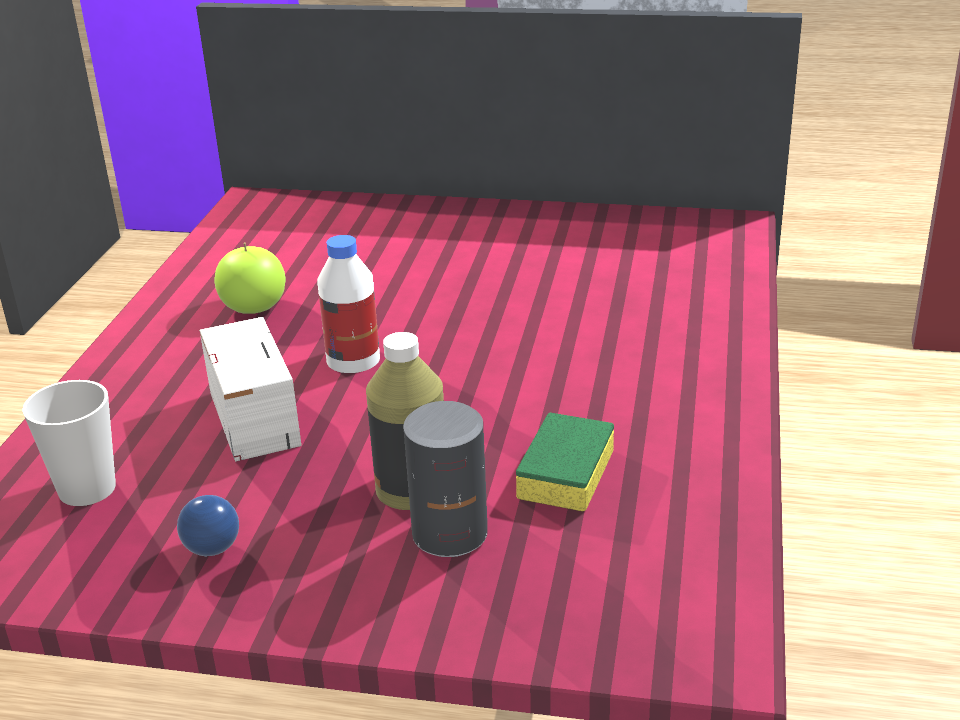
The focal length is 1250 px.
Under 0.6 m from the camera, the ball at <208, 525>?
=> No.
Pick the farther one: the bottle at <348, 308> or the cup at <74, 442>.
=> The bottle.
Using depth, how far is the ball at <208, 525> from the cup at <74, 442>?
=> 0.16 m.
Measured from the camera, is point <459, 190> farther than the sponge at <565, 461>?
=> Yes.
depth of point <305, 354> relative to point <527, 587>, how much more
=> 0.34 m.
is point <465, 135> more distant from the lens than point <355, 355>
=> Yes.
